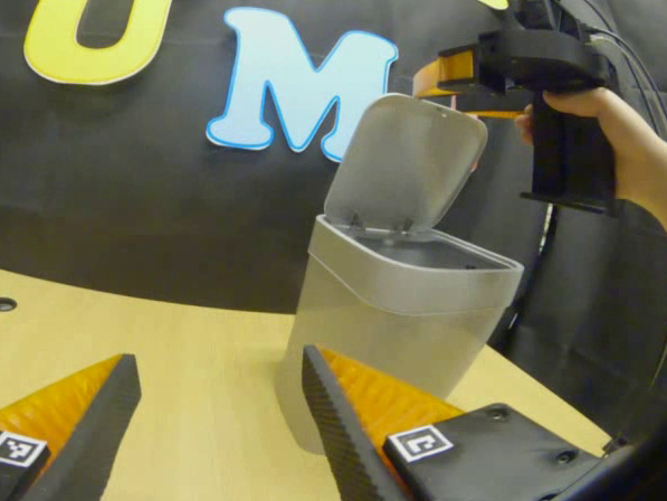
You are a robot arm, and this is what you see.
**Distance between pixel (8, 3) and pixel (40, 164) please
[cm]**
46.4

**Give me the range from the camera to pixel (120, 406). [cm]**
10.8

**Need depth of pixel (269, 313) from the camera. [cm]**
82.9

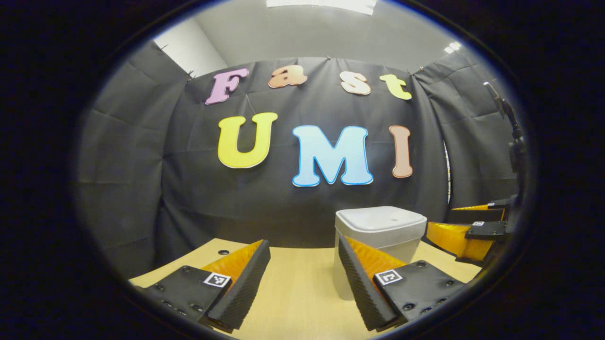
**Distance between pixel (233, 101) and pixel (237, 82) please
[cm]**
20.0

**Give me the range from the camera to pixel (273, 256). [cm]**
62.7

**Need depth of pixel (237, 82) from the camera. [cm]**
79.1

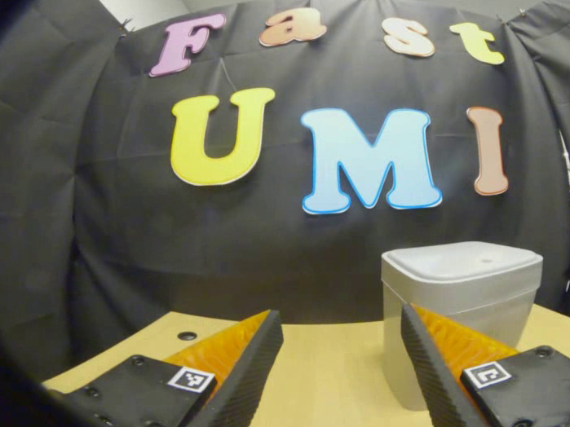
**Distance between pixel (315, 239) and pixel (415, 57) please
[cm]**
81.0

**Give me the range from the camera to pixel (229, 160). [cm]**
76.2

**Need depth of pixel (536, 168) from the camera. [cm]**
61.2

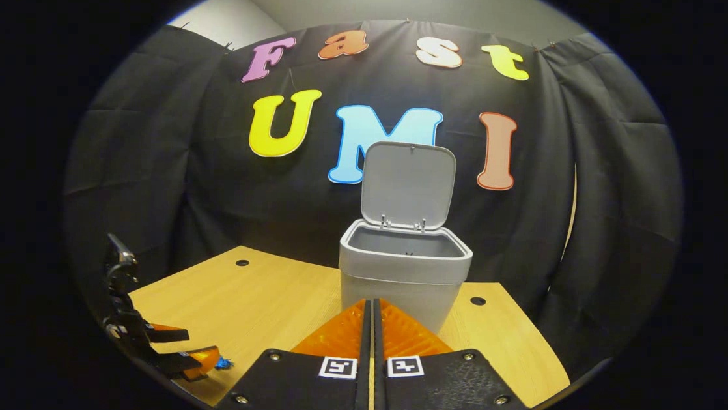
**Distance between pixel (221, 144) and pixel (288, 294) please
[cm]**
76.0

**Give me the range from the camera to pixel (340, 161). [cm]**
63.6

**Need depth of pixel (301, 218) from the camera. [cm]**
71.1

